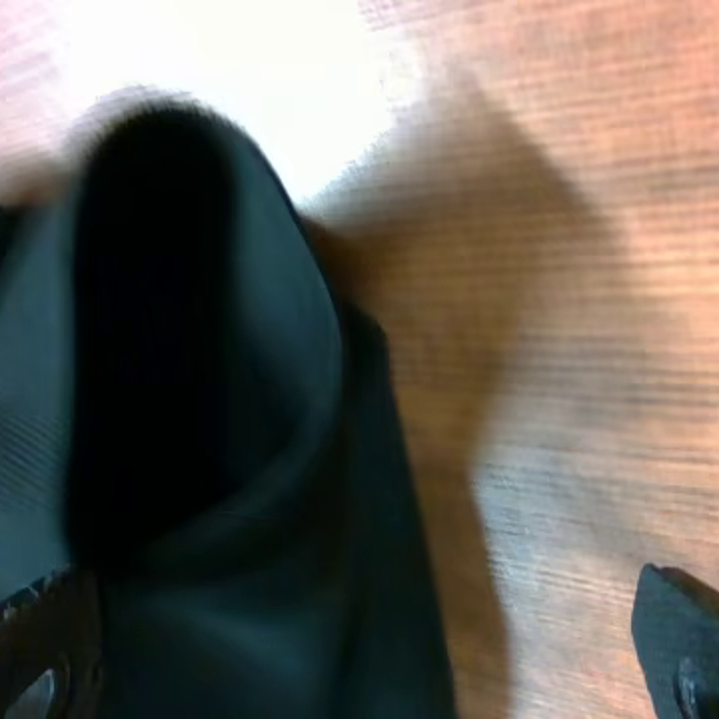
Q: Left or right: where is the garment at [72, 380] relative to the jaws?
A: left
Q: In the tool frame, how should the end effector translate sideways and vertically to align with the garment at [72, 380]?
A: 1.9 in left, then 1.0 in up
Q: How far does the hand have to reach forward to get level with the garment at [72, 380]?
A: about 0.8 in
